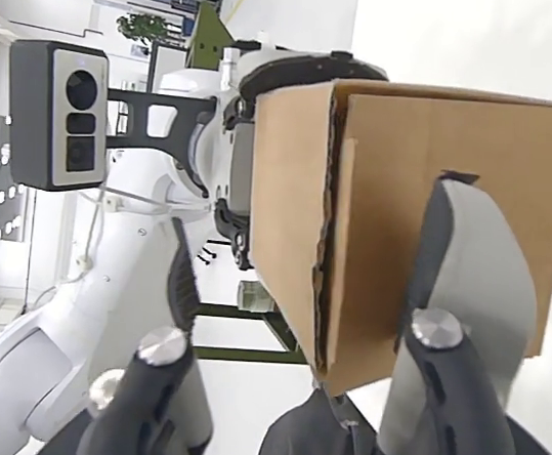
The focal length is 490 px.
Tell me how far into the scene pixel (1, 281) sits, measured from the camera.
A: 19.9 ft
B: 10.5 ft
A
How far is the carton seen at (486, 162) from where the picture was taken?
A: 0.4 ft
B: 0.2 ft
A
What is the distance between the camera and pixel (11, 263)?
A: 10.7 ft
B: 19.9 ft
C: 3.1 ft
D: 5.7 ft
B
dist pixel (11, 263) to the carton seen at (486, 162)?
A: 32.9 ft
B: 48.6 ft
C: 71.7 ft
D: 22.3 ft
D
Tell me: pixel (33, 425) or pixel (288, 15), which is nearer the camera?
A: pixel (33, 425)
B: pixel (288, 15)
A
